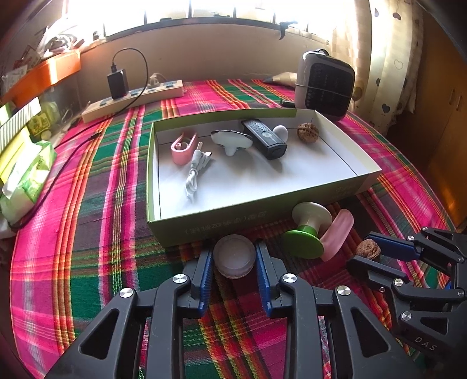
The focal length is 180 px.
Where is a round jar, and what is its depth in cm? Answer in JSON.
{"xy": [234, 256], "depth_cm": 10.8}
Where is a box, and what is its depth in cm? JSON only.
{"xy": [221, 224], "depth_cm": 12.2}
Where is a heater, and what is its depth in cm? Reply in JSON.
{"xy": [324, 84], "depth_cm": 24.3}
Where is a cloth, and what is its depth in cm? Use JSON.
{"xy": [87, 204], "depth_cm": 14.7}
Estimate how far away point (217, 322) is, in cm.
9.6
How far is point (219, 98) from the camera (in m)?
0.332
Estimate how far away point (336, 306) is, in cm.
5.8
